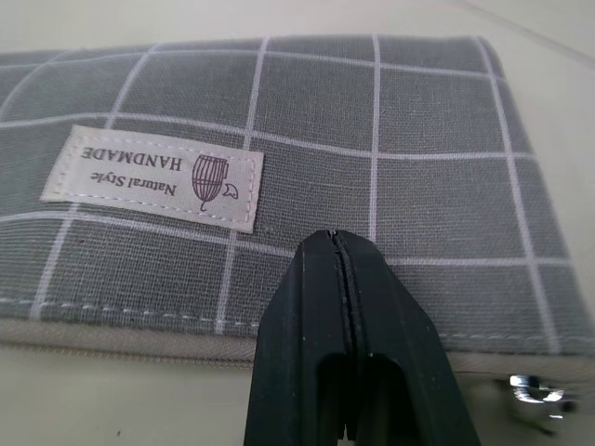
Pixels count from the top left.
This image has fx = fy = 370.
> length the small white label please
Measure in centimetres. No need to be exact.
6
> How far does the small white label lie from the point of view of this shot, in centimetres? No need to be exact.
10
